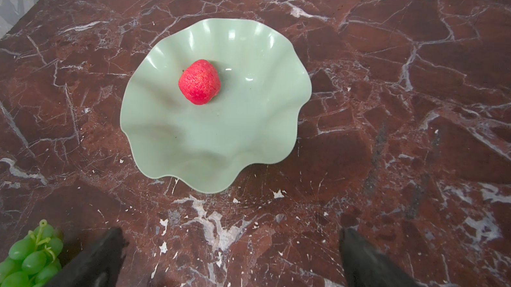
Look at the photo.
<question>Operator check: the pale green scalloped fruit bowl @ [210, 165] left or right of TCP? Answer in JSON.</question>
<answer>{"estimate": "left"}</answer>
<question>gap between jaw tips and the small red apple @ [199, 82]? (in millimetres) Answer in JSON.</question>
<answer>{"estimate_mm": 215}</answer>
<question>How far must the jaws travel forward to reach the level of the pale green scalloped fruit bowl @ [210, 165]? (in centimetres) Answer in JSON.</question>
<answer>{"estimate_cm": 13.8}</answer>
